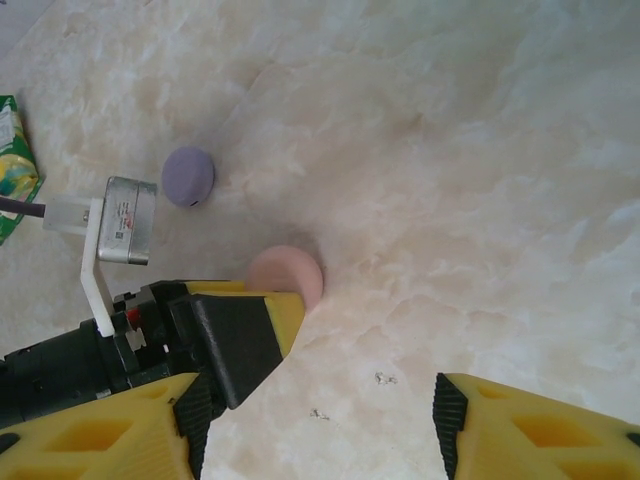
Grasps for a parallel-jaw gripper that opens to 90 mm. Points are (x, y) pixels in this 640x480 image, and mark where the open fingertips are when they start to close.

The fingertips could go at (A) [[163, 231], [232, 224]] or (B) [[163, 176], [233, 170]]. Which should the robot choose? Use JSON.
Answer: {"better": "B", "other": "misses"}

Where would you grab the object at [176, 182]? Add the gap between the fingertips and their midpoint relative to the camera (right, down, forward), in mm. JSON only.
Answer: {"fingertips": [[185, 219], [205, 136]], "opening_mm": 70, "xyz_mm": [-103, -54, 324]}

